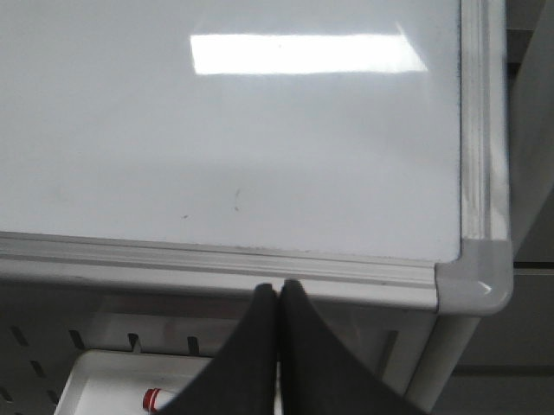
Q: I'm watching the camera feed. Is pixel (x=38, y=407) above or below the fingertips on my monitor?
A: Below
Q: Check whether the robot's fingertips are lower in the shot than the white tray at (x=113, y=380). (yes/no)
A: No
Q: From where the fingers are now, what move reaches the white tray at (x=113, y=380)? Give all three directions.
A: Left by 11.6 centimeters, down by 15.5 centimeters, forward by 13.9 centimeters
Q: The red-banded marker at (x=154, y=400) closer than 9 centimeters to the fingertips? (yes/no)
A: No
